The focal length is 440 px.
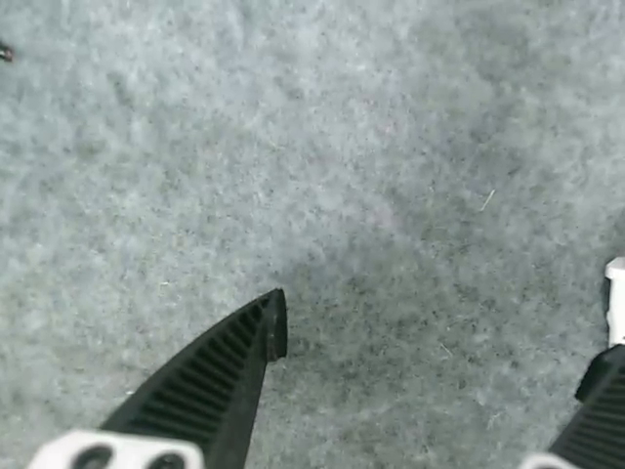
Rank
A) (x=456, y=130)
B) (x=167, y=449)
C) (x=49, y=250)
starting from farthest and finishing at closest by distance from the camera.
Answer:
(x=456, y=130) > (x=49, y=250) > (x=167, y=449)

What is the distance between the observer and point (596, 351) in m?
0.156

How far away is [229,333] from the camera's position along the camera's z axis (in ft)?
0.355

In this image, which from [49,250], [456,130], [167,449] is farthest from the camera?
[456,130]

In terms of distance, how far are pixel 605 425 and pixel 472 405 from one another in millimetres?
68

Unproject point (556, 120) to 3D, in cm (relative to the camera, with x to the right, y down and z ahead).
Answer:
(8.0, -3.9, 15.2)

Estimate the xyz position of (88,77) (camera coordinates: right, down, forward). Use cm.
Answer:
(-6.8, -4.5, 12.7)

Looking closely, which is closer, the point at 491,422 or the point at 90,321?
the point at 90,321

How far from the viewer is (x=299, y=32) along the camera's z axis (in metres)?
0.138

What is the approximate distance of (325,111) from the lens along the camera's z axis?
0.139 metres

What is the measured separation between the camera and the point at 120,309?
0.422ft

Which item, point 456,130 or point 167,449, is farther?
point 456,130

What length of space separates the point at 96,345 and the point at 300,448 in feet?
0.225

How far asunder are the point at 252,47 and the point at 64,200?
0.234 ft

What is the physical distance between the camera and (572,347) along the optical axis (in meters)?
0.154

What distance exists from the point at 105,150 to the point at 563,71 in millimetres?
152

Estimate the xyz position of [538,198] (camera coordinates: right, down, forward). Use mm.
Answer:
(74, -12, 152)

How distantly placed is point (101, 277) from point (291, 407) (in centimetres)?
6.9

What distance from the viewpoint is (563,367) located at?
154mm

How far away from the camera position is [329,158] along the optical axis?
140 millimetres

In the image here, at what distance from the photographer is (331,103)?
140mm

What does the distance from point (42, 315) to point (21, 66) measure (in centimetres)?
7.0
